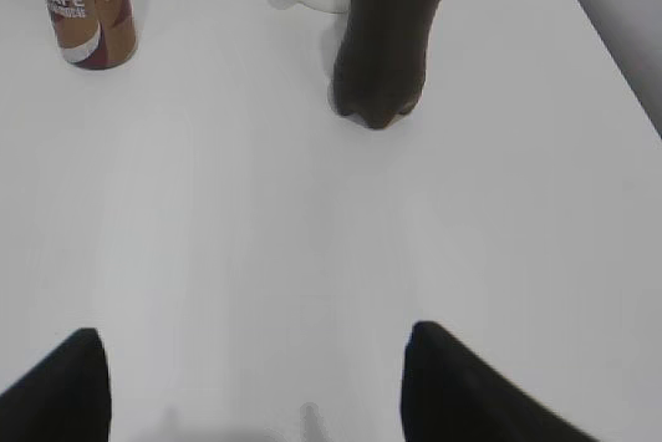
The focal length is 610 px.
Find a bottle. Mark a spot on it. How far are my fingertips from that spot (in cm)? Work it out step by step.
Where the fingertips would meet: pixel (260, 374), depth ~ 12.1 cm
Bottle: pixel (378, 72), depth ~ 37.1 cm
Forward = object depth - fingertip depth = 37.1 - 12.1 = 25.0 cm
Right of the fingertips ~ 6.9 cm
Down from the fingertips ~ -13.0 cm
Straight-line distance = sqrt(forward**2 + right**2 + down**2) = sqrt(25.0**2 + 6.9**2 + (-13.0)**2) = 29.0 cm
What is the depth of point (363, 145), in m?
0.40
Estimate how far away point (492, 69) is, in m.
0.45
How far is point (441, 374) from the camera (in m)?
0.10
